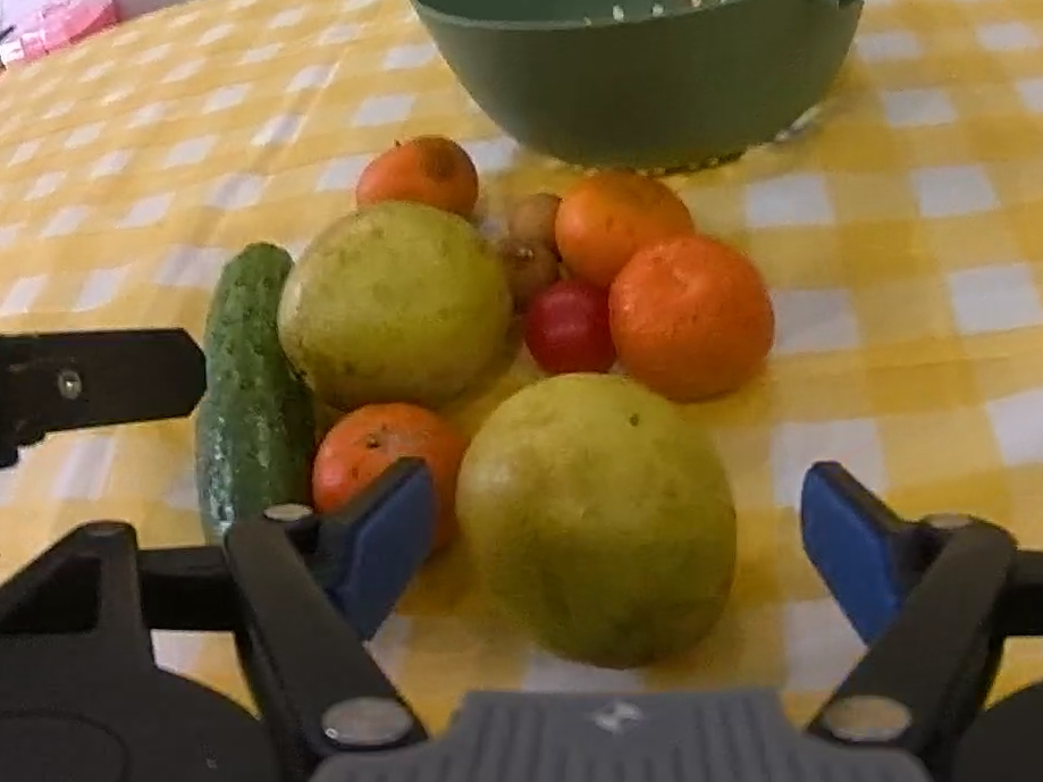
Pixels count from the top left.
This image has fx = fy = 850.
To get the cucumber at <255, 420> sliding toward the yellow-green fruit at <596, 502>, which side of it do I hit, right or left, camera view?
Left
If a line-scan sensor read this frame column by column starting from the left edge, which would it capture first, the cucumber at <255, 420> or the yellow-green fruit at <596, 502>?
The cucumber
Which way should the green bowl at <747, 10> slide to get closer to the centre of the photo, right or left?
Left
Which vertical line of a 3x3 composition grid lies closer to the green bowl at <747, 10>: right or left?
Right
